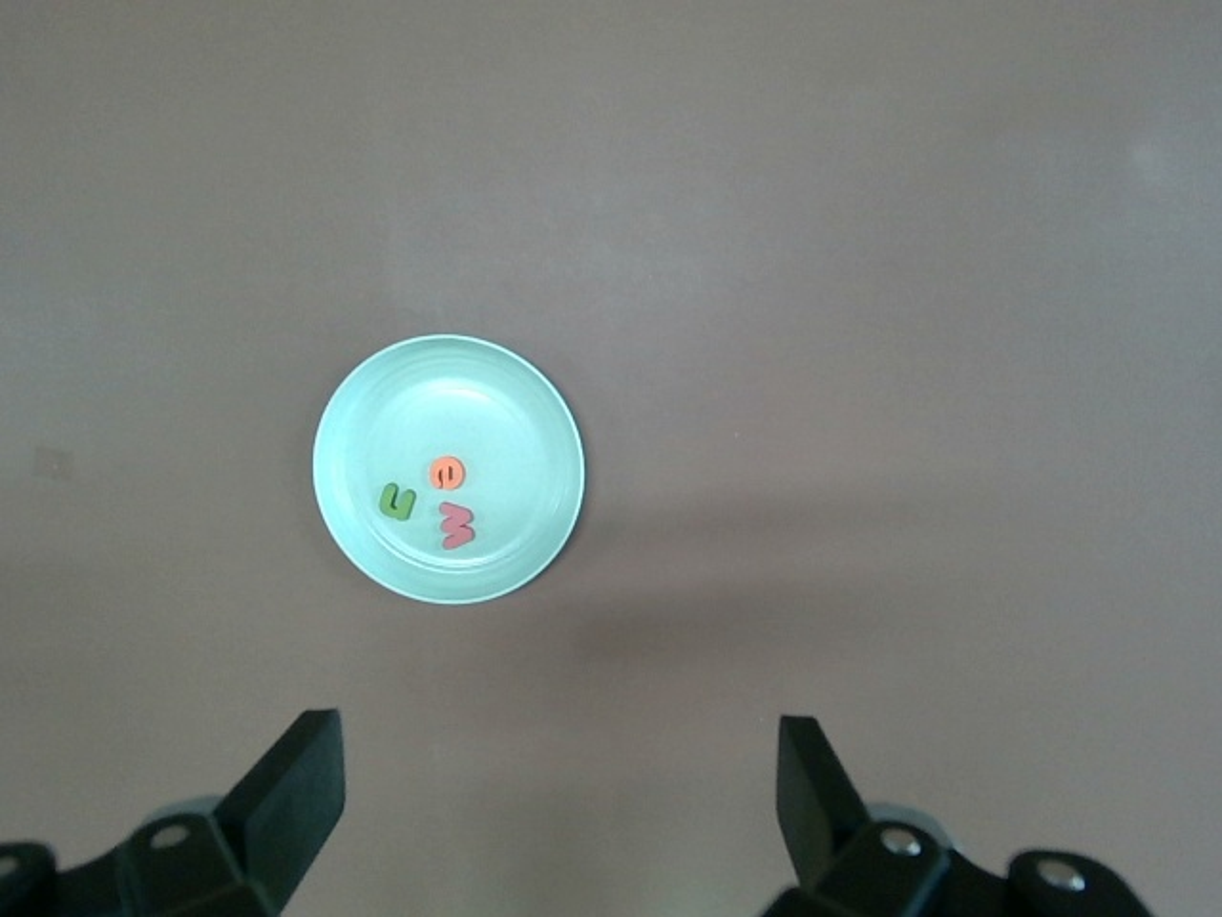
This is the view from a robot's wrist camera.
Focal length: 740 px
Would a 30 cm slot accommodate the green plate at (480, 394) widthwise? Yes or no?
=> Yes.
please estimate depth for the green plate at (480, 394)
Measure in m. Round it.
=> 0.55 m.
